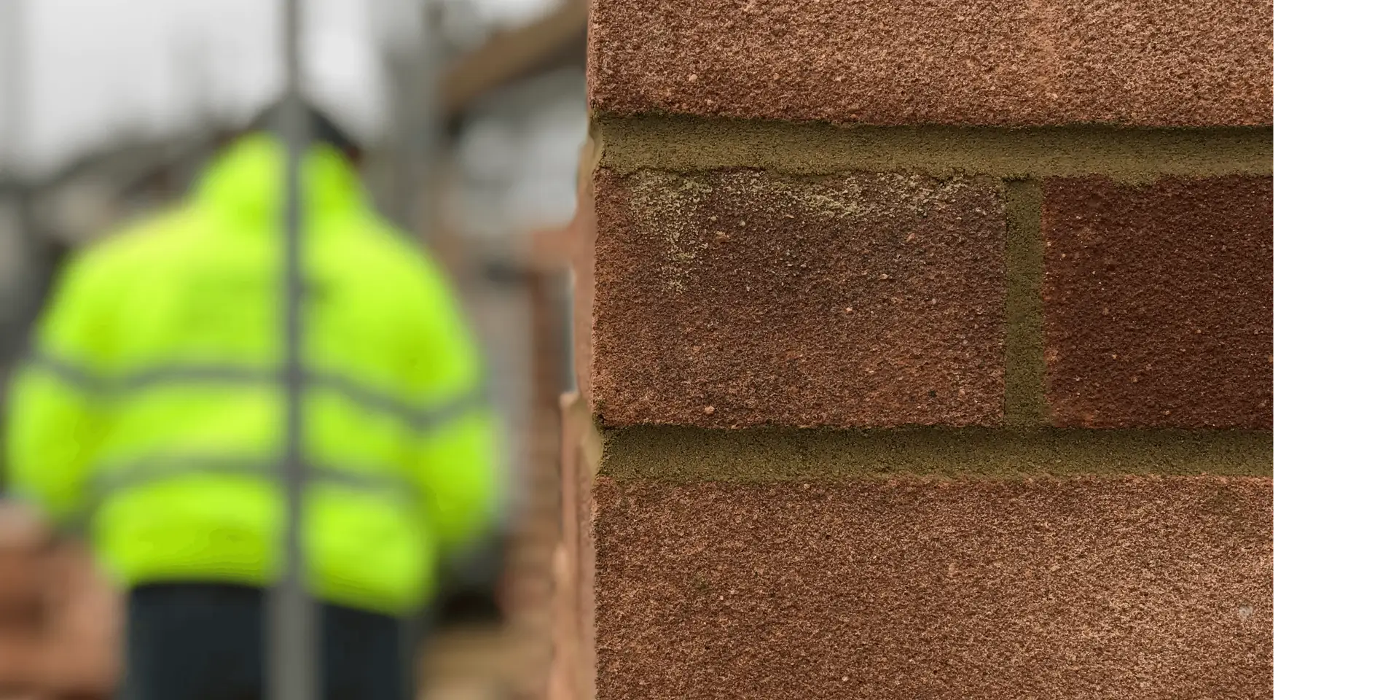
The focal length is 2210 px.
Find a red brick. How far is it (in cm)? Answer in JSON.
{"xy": [798, 298], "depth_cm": 56.0}
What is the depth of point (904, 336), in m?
0.562
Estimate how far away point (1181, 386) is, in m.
0.565
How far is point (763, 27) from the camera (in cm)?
56.2
